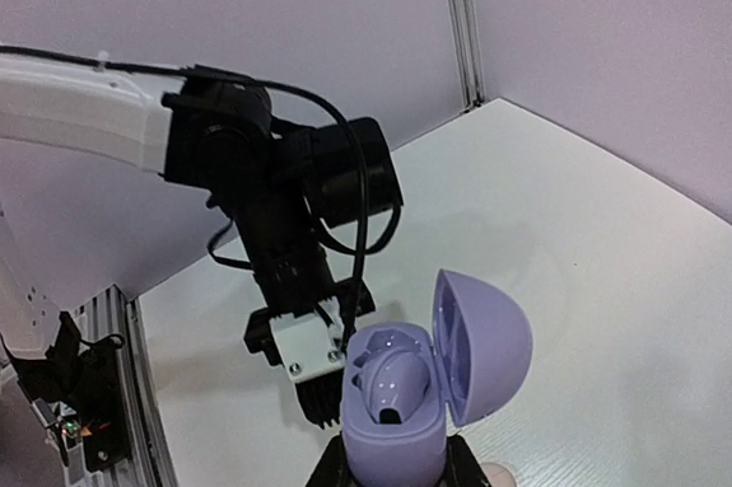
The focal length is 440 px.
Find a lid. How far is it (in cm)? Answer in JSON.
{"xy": [484, 343], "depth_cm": 8.3}
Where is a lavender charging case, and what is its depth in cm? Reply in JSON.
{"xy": [402, 378], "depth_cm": 7.9}
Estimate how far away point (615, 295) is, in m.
0.418
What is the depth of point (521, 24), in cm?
60.2
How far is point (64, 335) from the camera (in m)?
0.374
